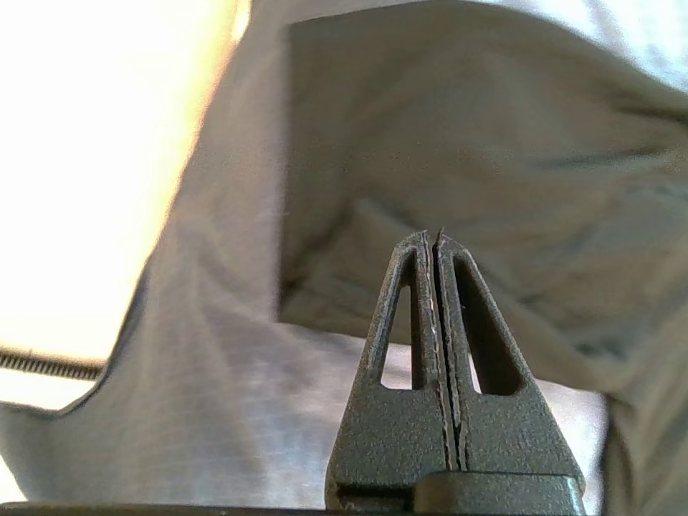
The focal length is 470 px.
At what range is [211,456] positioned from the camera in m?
0.20

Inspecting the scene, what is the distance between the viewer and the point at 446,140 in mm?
194

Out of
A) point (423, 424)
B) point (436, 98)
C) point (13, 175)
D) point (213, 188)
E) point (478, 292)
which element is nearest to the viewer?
point (423, 424)

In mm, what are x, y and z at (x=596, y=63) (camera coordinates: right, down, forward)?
(121, -93, 211)

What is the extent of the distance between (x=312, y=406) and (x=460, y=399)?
0.13 metres

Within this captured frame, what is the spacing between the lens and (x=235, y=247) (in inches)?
9.14

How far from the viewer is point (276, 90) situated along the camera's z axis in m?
0.22

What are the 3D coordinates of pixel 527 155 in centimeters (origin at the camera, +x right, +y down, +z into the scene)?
(8.3, -4.7, 20.3)

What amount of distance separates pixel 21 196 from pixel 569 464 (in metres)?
0.69

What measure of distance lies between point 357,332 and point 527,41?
14.7 cm

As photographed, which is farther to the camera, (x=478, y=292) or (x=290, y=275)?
(x=290, y=275)

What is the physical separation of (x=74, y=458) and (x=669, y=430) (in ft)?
1.24

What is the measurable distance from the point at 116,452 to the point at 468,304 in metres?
0.24

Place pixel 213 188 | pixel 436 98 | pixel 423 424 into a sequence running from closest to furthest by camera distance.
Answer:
pixel 423 424
pixel 436 98
pixel 213 188

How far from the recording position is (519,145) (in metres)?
0.20

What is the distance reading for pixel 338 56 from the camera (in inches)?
7.70

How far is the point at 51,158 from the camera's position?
24.20 inches

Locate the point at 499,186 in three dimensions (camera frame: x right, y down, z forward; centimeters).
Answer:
(6.9, -3.1, 19.8)

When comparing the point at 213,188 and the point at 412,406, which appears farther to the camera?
the point at 213,188

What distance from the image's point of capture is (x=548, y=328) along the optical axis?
0.20 meters

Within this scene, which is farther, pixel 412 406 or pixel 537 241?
pixel 537 241

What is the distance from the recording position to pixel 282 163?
21.0 cm

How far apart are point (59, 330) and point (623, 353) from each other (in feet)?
2.16
